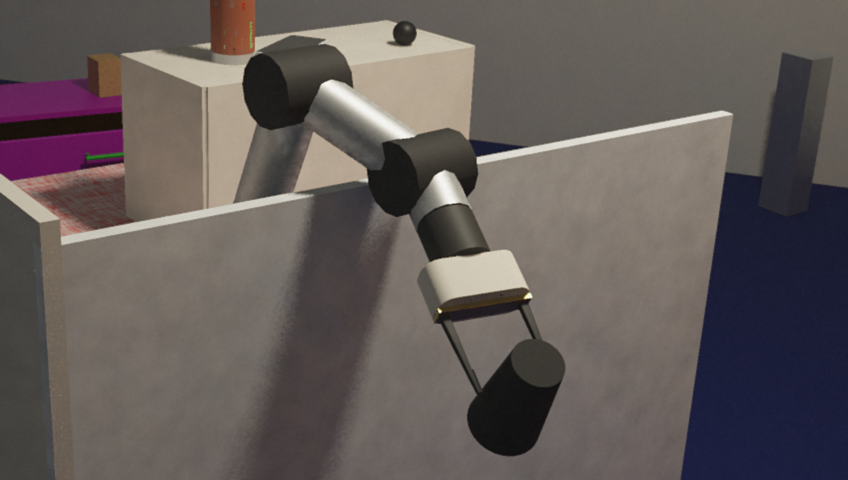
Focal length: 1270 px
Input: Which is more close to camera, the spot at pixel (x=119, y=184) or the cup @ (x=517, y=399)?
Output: The cup @ (x=517, y=399)
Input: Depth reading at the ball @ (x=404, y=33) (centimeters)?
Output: 206 cm
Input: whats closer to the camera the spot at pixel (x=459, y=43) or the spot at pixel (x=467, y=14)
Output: The spot at pixel (x=459, y=43)
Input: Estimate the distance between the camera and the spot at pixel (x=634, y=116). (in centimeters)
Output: 494 cm
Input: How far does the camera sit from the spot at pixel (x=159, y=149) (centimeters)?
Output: 190 cm
